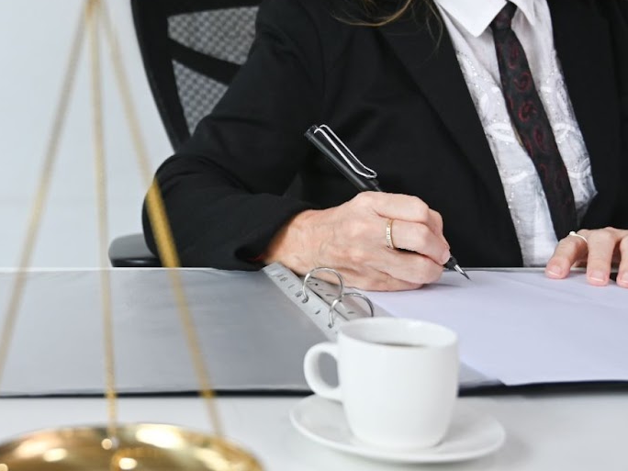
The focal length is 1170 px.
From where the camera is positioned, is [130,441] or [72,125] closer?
[130,441]

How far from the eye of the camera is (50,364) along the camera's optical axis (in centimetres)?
81

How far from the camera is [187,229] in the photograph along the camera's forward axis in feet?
4.12

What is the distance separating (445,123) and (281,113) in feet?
0.68

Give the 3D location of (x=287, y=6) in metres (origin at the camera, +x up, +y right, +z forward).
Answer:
(0.30, -0.04, 1.57)

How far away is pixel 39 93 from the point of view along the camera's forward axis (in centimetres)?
267

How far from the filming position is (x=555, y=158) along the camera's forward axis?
1.55 meters

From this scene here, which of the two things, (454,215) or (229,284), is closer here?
(229,284)

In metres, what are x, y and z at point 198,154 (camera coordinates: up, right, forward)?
(0.10, -0.14, 1.46)

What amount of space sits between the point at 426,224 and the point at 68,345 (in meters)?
0.36

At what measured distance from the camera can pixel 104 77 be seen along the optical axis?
2.58 meters

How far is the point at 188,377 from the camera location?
0.78 metres

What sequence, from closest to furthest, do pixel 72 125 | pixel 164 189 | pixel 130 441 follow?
pixel 130 441 < pixel 164 189 < pixel 72 125

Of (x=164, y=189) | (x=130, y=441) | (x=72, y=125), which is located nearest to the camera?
(x=130, y=441)

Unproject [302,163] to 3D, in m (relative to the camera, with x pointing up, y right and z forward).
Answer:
(0.10, -0.02, 1.64)

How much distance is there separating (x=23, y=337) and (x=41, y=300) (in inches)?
5.2

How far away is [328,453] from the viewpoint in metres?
0.66

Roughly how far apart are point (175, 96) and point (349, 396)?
1.18m

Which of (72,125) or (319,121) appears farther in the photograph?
(72,125)

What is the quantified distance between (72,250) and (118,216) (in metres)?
0.14

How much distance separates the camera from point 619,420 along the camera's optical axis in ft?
2.42

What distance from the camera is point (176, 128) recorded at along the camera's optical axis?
1.76m

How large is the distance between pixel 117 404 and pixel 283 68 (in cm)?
87
